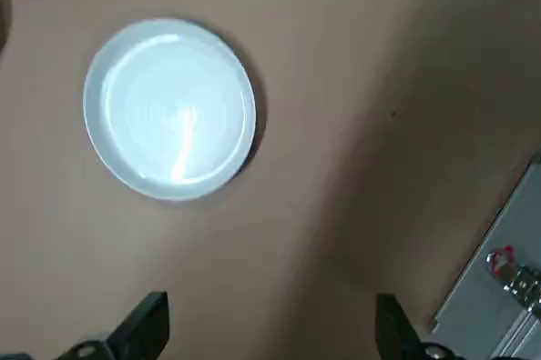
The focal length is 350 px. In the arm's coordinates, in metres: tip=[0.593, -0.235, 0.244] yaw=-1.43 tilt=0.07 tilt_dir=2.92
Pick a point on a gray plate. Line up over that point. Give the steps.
Gray plate: at (168, 109)
Where the gripper would land: (295, 186)
Gap right in the image ~ -0.136 m
Gap up in the image ~ 0.087 m
Image right, in the arm's axes = (cos(yaw), sin(yaw)) = (cos(-1.43), sin(-1.43)) = (0.140, -0.990)
Image up, in the arm's axes = (-sin(yaw), cos(yaw)) = (0.990, 0.140)
Move = gap right * image right + gap up * image up = -0.136 * (0.140, -0.990) + 0.087 * (0.990, 0.140) = (0.067, 0.147) m
New position = tip + move = (0.593, -0.235) + (0.067, 0.147) = (0.660, -0.088) m
Distance to move = sqrt(0.067**2 + 0.147**2) = 0.162 m
Already lined up (within 0.02 m)? 0.162 >= 0.02, so no
